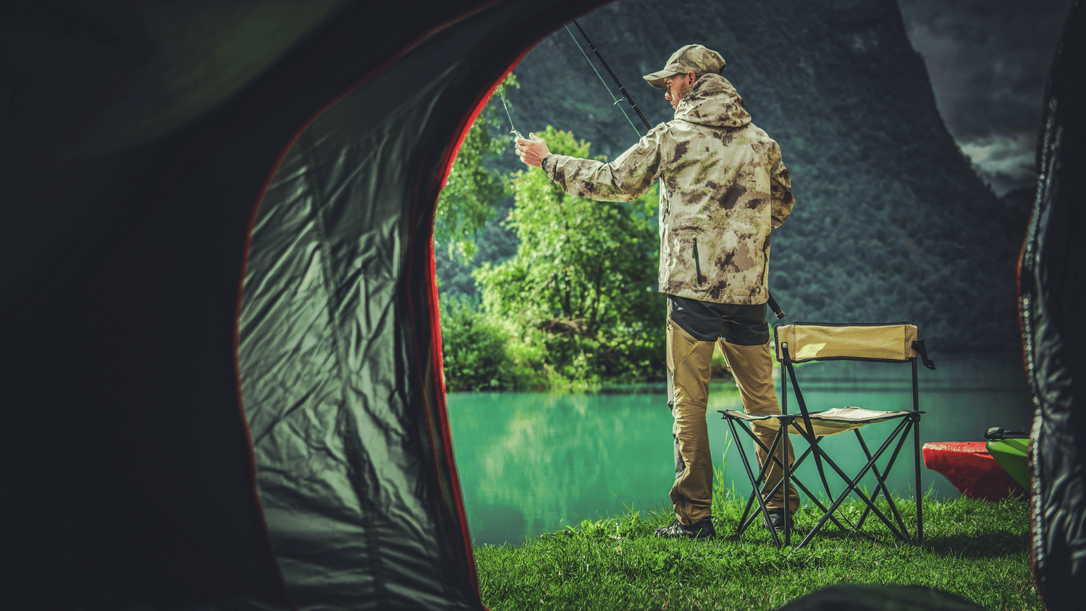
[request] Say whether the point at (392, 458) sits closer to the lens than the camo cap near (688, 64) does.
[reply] yes
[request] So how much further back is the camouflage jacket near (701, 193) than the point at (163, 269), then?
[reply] 0.73 m
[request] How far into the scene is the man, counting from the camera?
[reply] 2.61 m
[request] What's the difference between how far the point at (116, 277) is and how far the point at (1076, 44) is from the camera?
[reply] 0.26 m
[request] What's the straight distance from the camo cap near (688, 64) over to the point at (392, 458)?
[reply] 1.71 m
